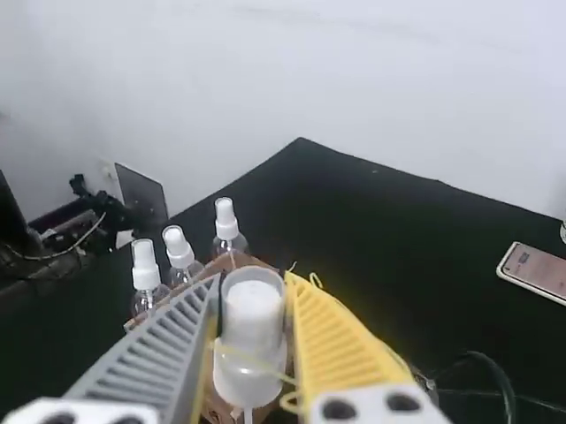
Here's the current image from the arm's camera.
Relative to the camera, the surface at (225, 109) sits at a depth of thirty-six inches.
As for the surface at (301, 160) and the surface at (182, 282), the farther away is the surface at (301, 160).
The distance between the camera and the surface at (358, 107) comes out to twenty-seven inches.
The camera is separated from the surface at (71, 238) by fifty-seven inches.
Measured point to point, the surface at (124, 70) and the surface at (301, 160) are twenty-four inches apart.
